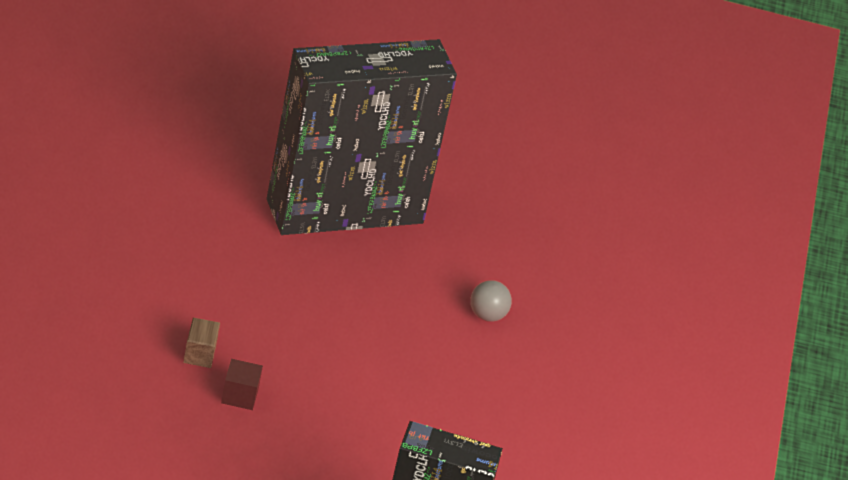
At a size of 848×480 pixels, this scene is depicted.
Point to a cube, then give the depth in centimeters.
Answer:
(241, 384), 303.9 centimeters

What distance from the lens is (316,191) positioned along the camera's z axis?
3.233 meters

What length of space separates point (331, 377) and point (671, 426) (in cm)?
34.9

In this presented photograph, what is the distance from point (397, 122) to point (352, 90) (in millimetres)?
74

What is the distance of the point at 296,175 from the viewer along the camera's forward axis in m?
3.209

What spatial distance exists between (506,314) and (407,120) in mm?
225

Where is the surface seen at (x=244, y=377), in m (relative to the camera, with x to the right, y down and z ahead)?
(-0.177, 0.135, 3.046)

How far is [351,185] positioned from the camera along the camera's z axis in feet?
10.638

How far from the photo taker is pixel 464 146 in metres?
3.425

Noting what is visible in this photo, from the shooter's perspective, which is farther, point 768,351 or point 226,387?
point 768,351

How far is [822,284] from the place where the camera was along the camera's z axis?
4.614 m

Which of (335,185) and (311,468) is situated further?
(335,185)

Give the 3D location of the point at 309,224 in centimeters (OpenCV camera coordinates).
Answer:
(-12.1, -1.6, 326.3)

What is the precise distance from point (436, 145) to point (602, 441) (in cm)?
36.8

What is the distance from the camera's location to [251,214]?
3279mm

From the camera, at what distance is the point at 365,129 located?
10.479 ft

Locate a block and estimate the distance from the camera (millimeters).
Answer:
(201, 342), 3073 millimeters

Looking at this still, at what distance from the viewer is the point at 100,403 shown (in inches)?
119.33
